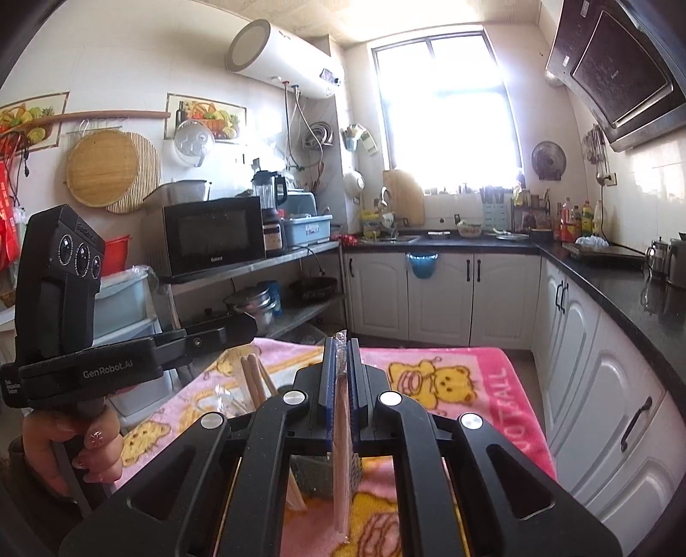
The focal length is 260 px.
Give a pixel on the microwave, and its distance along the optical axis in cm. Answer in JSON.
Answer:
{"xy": [215, 237], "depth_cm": 88.6}

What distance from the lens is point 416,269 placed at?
1468mm

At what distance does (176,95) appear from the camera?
0.94 m

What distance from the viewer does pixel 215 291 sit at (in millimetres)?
1317

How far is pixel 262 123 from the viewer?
1.51 meters

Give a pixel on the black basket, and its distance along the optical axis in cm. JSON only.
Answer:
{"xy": [317, 471], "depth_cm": 25.6}

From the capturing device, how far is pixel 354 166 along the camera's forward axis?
2.02 m

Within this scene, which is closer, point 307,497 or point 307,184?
point 307,497

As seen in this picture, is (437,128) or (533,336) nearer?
(533,336)

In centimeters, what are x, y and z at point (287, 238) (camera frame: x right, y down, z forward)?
(-28.2, -23.1, 138.3)

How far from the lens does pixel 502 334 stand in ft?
4.40

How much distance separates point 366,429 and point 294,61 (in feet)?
6.08

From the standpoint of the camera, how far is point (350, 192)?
1.97 metres

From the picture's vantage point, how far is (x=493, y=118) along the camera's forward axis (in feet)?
5.03

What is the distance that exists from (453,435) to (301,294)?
4.971ft

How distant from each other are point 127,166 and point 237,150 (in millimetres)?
727

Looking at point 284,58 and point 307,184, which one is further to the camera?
point 307,184

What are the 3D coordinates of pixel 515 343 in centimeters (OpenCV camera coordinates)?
(105.9, 37.2, 130.7)

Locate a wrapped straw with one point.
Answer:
(341, 450)

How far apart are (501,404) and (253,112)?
192.7cm
